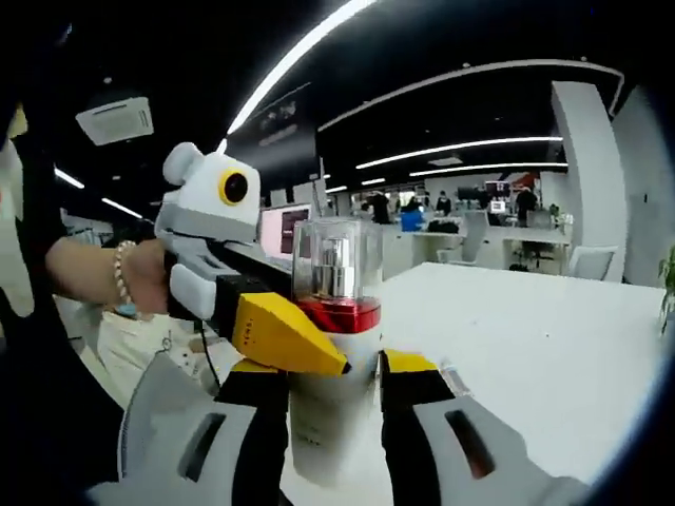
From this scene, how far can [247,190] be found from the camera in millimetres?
157

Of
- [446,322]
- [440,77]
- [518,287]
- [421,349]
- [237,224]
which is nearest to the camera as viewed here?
[237,224]

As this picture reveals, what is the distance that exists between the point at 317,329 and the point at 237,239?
11.5 cm

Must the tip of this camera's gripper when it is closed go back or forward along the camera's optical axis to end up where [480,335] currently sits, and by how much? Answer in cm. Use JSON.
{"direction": "forward", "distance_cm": 32.4}

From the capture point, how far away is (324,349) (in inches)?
3.10

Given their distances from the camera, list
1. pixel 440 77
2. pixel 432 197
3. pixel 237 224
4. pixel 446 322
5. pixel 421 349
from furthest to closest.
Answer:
pixel 432 197 > pixel 440 77 > pixel 446 322 > pixel 421 349 > pixel 237 224

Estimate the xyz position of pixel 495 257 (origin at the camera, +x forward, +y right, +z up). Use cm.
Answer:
(187.6, 166.4, -3.8)

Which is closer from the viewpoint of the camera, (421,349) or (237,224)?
(237,224)

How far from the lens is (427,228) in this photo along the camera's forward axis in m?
2.686

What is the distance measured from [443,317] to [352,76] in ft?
9.617

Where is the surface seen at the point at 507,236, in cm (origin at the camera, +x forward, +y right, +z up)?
(188.9, 189.0, 18.9)

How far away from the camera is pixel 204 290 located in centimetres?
9.4

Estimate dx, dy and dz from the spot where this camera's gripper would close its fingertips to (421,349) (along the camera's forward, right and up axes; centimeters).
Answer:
(33.3, 19.3, -16.8)

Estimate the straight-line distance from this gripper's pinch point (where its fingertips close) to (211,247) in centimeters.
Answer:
12.1

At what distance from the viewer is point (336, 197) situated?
228.30 inches

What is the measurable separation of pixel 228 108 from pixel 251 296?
3331 mm

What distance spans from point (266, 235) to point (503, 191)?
506.7cm

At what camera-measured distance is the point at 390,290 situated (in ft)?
2.884

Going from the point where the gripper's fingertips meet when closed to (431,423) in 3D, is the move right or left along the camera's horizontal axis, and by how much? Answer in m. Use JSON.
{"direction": "right", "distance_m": 0.017}

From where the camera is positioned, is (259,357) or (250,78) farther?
(250,78)

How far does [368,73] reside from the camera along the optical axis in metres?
2.113

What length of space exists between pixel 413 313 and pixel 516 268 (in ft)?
10.487

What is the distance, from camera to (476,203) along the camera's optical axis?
4890 millimetres

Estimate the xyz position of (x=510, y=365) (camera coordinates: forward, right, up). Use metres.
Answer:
(0.311, 0.368, -0.231)

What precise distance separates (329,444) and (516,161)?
6668 mm

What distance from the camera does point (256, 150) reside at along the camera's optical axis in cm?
79.4

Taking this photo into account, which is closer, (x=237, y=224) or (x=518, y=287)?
(x=237, y=224)
